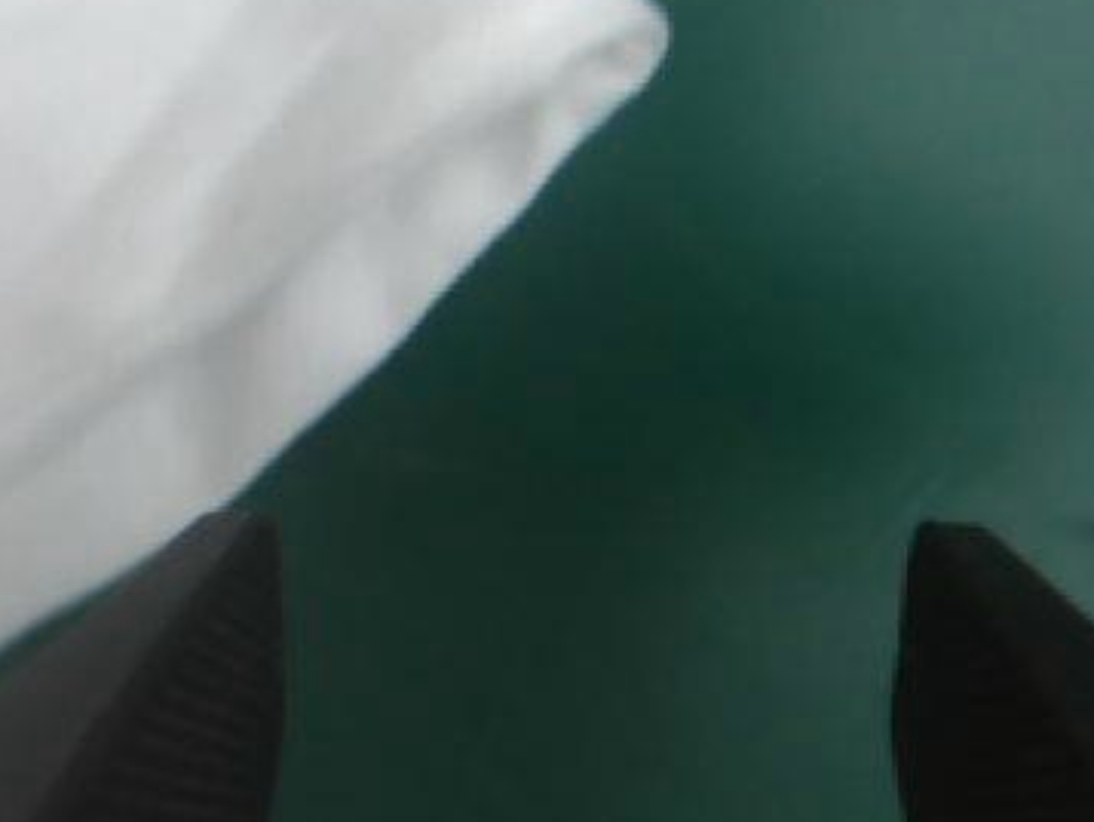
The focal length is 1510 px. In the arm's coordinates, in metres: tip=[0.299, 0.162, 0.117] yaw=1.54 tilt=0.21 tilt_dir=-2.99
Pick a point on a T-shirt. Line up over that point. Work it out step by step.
T-shirt: pixel (56, 176)
Going straight down, the gripper lands at: (598, 492)
Offset right in the image ≈ -0.054 m
Offset up in the image ≈ 0.031 m
Image right, in the arm's axes = (cos(yaw), sin(yaw)) = (cos(1.54), sin(1.54)) = (0.031, 1.000)
Image up, in the arm's axes = (-sin(yaw), cos(yaw)) = (-1.000, 0.031)
Move = offset right × image right + offset up × image up = -0.054 × (0.031, 1.000) + 0.031 × (-1.000, 0.031) = (-0.033, -0.053) m
Goal = tip + move = (0.299, 0.162) + (-0.033, -0.053) = (0.266, 0.109) m
Length of the move = √((-0.033)² + (-0.053)²) = 0.062 m
Lined up before the move (within 0.02 m)? 0.062 ≥ 0.02, so no
